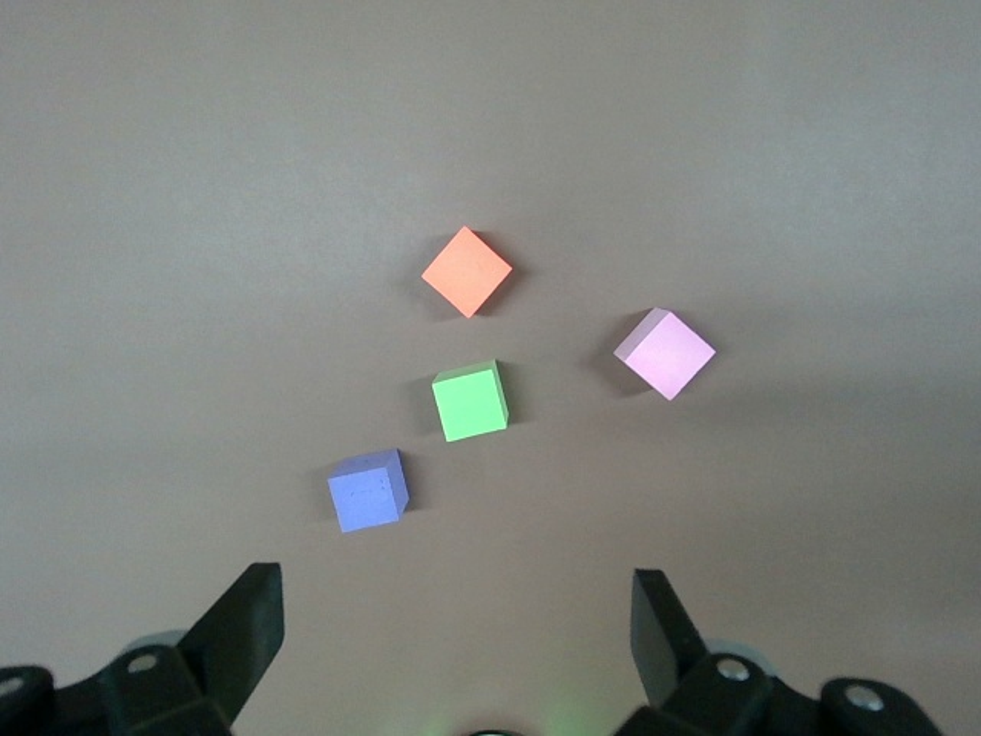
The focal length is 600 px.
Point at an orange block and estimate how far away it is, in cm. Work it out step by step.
Position in the image: (468, 269)
Opposite edges: (445, 296), (489, 246)
Span in pixels = √((489 - 445)² + (296 - 246)²) = 67 px
Real span ≈ 6.1 cm
Distance from the camera = focal length × real span / span in pixels = 600 × 6.1 / 67 = 54.6 cm
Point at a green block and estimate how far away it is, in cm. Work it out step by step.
Position in the image: (471, 405)
Opposite edges: (463, 369), (478, 434)
Span in pixels = √((478 - 463)² + (434 - 369)²) = 67 px
Real span ≈ 6.5 cm
Distance from the camera = focal length × real span / span in pixels = 600 × 6.5 / 67 = 58.2 cm
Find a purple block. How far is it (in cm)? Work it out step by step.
Position in the image: (662, 351)
Opposite edges: (637, 327), (692, 376)
Span in pixels = √((692 - 637)² + (376 - 327)²) = 74 px
Real span ≈ 7.0 cm
Distance from the camera = focal length × real span / span in pixels = 600 × 7.0 / 74 = 56.8 cm
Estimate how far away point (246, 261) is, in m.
0.61
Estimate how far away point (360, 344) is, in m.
0.63
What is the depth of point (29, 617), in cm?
69.9
